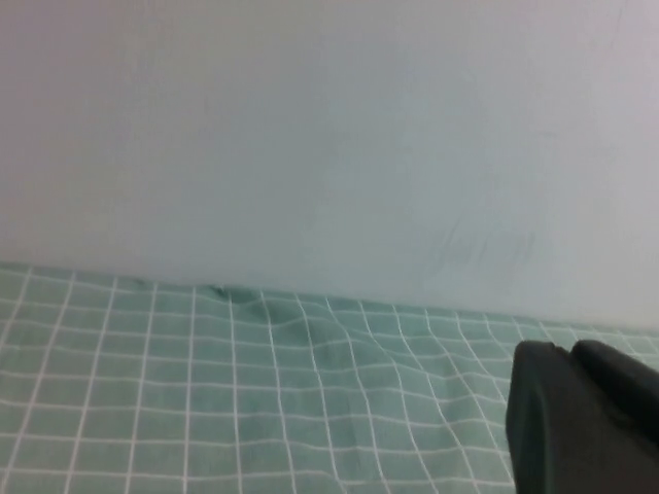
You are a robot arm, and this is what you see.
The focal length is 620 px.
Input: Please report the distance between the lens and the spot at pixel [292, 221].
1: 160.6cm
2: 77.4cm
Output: 2
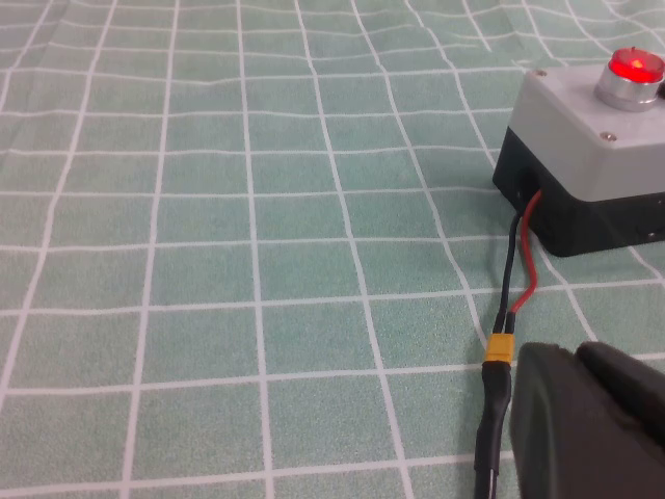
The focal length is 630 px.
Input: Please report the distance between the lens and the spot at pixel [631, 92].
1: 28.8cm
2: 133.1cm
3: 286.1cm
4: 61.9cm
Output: 1
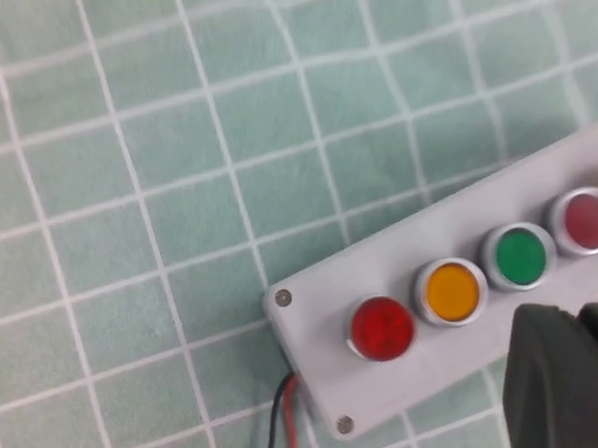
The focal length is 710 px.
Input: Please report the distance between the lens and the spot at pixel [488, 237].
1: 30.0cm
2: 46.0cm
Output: 1
